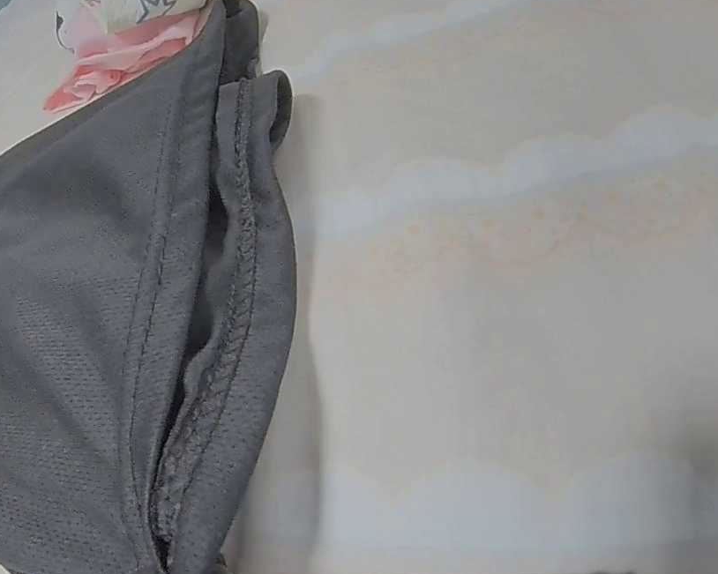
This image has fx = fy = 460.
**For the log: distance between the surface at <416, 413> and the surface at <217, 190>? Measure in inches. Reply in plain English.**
~3.2 inches

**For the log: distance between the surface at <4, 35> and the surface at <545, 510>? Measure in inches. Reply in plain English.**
~39.5 inches

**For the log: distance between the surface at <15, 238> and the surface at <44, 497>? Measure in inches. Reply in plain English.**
~4.3 inches

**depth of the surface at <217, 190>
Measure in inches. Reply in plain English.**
That's 5.0 inches.

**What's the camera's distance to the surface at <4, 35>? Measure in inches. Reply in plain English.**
Close to 24.6 inches.

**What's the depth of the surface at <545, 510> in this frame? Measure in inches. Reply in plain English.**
The depth is 3.1 inches.

